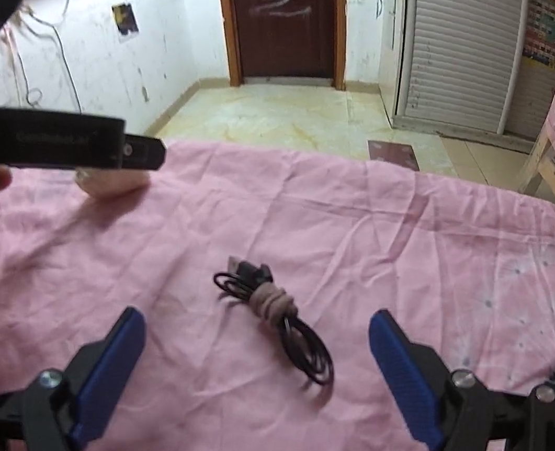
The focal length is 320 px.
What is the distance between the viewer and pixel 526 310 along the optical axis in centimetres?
14.1

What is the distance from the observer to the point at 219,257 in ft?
0.59

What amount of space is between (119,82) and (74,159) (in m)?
1.72

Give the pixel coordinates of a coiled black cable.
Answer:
(274,302)

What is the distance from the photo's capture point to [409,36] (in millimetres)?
1438

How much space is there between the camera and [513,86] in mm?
1445

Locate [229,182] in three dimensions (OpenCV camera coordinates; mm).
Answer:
(-34, -31, 227)

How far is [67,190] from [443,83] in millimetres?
1958

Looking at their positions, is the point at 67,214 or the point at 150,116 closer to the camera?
the point at 67,214

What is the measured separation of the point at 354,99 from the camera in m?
2.18

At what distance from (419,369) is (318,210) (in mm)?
134

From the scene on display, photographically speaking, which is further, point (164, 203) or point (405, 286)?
point (164, 203)

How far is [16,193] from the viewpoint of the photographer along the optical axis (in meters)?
0.24

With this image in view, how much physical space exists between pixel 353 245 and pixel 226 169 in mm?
112

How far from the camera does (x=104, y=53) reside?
4.181 ft

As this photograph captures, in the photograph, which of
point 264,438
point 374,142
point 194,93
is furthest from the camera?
point 194,93

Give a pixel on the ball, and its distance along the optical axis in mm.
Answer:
[112,181], 208 mm

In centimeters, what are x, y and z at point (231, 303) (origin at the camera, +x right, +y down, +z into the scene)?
(-2.3, 4.0, 16.0)

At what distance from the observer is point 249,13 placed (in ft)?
6.75
